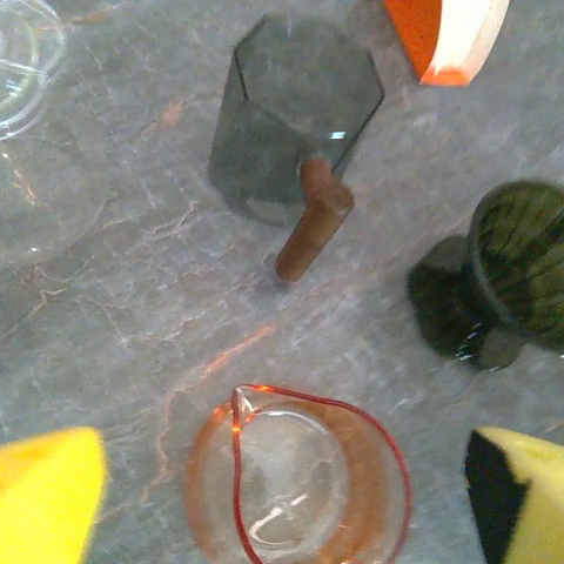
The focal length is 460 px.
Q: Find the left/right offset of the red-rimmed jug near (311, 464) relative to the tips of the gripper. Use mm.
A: Right 18 millimetres
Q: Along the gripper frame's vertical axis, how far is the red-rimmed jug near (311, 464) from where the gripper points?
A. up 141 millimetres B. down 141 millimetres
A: B. down 141 millimetres
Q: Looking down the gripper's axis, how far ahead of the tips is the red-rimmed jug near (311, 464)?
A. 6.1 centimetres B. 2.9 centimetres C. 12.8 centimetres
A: C. 12.8 centimetres
